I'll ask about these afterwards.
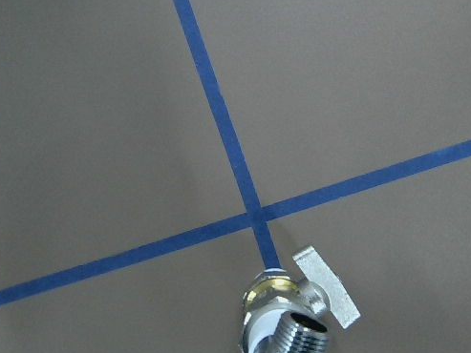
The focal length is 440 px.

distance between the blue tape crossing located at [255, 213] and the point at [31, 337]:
17.3 centimeters
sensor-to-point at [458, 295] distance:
28.2 centimeters
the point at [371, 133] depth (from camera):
27.8 centimeters
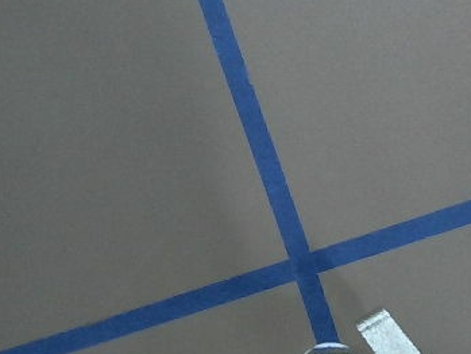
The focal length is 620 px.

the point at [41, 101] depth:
28.4 centimeters
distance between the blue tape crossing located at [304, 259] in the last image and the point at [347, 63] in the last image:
8.7 centimeters
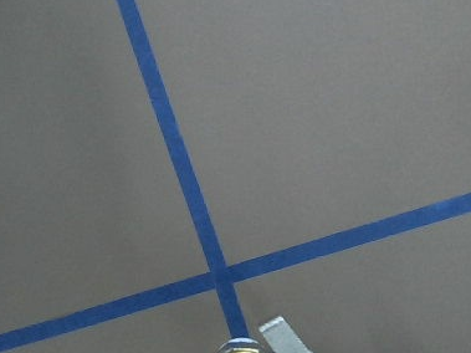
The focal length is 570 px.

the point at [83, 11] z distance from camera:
31.5 centimeters
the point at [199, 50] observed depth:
31.4 centimeters
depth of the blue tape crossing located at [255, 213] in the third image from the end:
28.7 centimeters
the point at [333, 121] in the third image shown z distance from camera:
31.3 centimeters
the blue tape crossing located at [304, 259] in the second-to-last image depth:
27.0 centimeters
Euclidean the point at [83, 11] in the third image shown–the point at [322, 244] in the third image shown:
18.4 centimeters
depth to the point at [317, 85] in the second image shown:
26.7 centimeters
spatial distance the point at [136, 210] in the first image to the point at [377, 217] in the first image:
15.6 centimeters
